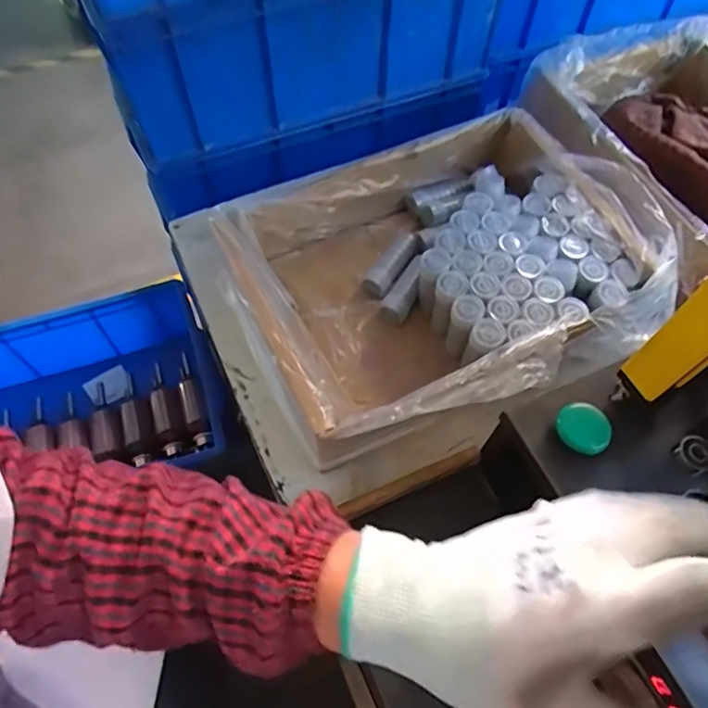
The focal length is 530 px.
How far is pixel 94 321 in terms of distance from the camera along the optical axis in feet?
3.043

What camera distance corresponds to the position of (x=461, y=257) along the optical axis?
0.517 metres

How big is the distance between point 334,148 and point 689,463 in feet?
1.782

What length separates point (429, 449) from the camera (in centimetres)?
51.7

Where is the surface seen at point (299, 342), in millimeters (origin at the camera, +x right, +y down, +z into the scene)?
(-49, -10, 478)

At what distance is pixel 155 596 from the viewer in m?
0.267

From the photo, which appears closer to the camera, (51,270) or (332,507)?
(332,507)

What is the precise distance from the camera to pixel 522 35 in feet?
2.390

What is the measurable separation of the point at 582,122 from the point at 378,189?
0.720 ft

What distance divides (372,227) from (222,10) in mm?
257

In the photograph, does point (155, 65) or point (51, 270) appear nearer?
point (155, 65)

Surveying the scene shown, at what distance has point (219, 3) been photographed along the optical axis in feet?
1.591

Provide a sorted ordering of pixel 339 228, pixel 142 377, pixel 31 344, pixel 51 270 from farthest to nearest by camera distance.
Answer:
pixel 51 270
pixel 142 377
pixel 31 344
pixel 339 228

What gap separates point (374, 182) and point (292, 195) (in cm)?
9.3

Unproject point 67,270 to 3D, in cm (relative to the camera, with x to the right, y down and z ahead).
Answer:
(-82.7, -24.2, 153.7)

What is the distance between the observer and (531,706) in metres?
0.216

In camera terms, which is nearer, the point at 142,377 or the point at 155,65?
the point at 155,65

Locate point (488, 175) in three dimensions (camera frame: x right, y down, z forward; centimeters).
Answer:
(14.6, -19.3, 57.7)

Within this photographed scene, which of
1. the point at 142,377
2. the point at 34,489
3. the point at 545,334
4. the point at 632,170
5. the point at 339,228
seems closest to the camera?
the point at 34,489

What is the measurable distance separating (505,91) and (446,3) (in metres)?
0.226

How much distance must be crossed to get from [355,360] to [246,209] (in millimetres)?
182

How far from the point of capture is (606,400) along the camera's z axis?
408 millimetres

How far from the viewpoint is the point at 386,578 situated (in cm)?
25.5
